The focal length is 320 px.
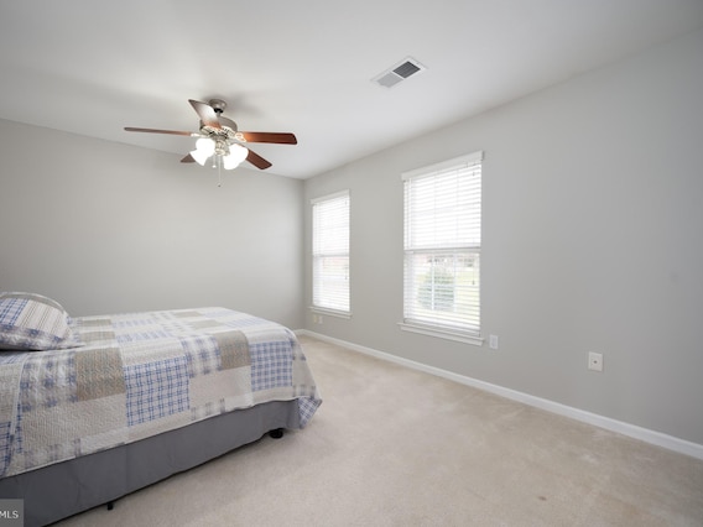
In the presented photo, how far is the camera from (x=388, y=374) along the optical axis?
340 centimetres

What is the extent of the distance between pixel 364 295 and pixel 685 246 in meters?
2.87

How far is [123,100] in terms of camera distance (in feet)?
8.59

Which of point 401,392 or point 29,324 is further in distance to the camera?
point 401,392

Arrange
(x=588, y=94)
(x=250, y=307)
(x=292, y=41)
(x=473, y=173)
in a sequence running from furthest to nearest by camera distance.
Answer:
(x=250, y=307), (x=473, y=173), (x=588, y=94), (x=292, y=41)

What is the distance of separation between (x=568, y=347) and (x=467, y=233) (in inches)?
48.6

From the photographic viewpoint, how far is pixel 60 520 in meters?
1.38

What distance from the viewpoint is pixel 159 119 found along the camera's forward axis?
9.70 ft

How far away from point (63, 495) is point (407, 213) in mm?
3386

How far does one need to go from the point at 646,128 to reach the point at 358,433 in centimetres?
278

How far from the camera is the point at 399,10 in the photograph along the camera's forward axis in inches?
70.7

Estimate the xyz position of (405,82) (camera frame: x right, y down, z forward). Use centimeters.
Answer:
(40, -138, 249)

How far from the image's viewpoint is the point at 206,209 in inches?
162

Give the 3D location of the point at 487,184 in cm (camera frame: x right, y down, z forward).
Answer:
(121, -71, 299)

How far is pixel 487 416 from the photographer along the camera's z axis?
2.52 m

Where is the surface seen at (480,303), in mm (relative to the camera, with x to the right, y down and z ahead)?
(1179, 370, 3039)

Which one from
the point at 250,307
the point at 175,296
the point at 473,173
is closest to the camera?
the point at 473,173

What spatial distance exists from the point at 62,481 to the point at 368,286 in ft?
10.6

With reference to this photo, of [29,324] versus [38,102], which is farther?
[38,102]

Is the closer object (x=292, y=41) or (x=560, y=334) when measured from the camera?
(x=292, y=41)

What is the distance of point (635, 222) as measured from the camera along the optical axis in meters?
2.27

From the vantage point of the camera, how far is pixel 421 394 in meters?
2.91

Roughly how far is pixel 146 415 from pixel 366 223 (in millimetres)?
3132
